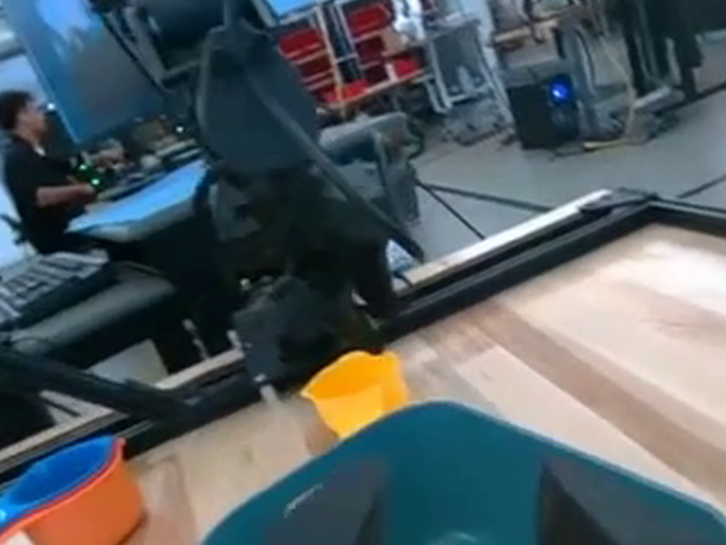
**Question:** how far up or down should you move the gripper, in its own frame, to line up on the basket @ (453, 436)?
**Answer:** Down 10.8 cm

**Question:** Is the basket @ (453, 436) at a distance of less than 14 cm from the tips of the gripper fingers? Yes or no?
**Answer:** No

